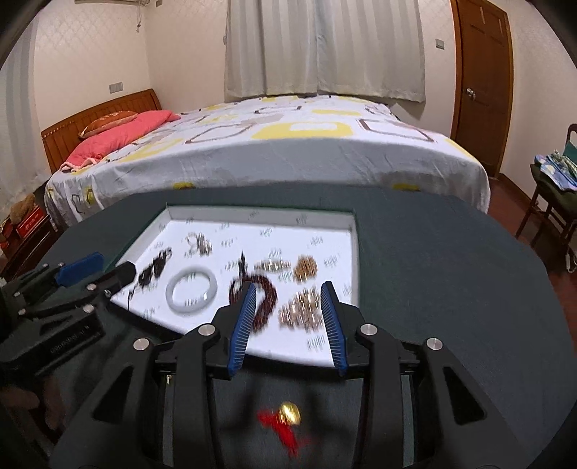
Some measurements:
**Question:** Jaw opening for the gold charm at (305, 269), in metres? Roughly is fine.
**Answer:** 0.03 m

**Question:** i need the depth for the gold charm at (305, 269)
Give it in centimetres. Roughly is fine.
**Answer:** 26 cm

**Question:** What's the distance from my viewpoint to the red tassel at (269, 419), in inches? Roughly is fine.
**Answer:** 5 in

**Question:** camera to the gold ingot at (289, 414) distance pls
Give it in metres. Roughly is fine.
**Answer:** 0.13 m

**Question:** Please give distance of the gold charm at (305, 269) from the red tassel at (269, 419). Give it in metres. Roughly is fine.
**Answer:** 0.17 m

